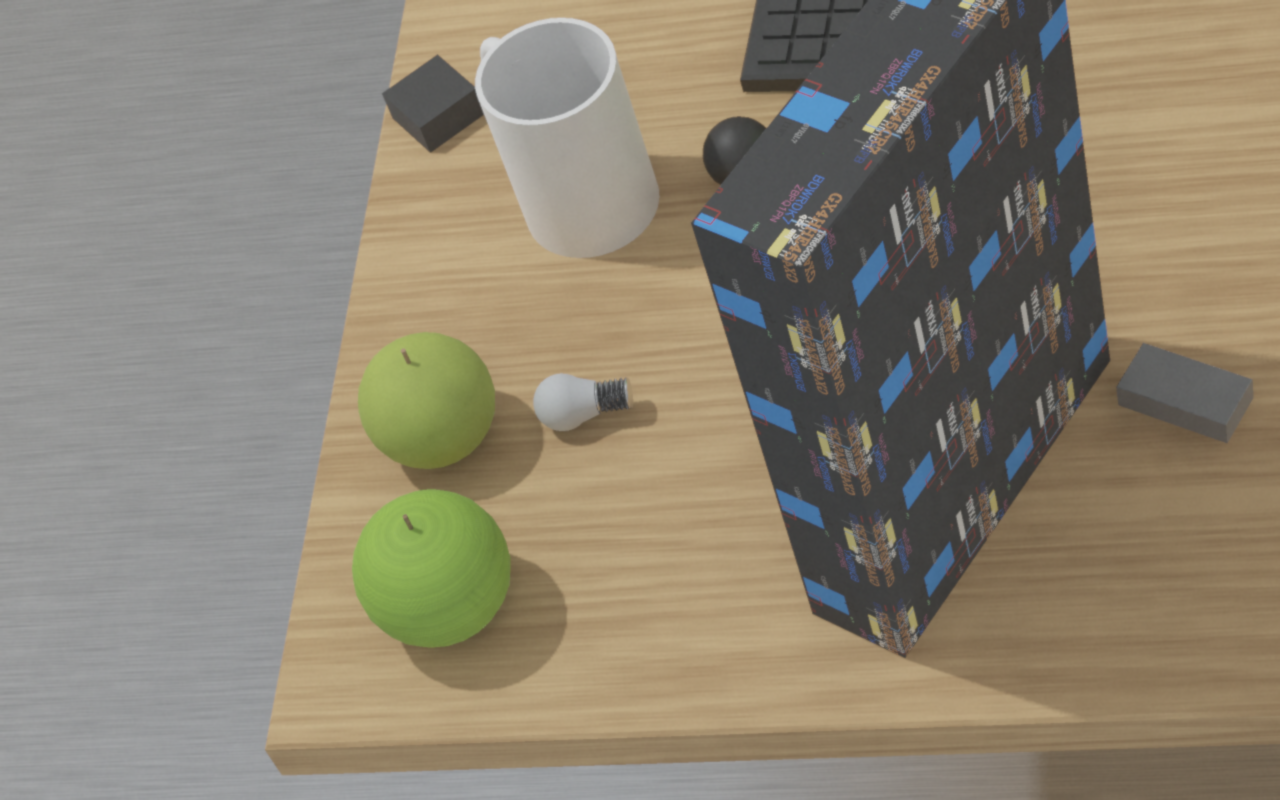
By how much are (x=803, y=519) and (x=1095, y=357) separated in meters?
0.199

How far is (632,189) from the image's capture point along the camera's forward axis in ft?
4.572

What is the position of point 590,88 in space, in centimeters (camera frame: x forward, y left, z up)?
(141.1, 2.7, 16.8)

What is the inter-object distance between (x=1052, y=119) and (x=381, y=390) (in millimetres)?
373

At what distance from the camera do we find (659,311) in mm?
1382

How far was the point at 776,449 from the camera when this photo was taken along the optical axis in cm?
113.3

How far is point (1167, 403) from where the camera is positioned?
1.258m

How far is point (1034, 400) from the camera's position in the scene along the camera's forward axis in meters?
1.237

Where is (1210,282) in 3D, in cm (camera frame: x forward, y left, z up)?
(131.5, -28.6, 5.9)

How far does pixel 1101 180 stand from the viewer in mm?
1370

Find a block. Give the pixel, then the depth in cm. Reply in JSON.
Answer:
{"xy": [433, 103], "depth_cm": 148.1}

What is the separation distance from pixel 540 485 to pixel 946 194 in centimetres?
33.4

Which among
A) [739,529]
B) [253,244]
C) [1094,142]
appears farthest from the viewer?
[253,244]

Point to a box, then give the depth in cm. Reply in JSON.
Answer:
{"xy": [911, 295], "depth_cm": 108.5}

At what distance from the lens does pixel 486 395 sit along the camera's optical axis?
4.341 feet

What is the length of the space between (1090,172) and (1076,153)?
8.21 inches

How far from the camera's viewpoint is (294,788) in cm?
215.5

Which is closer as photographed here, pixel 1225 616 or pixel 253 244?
pixel 1225 616

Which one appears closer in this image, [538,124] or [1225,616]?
[1225,616]
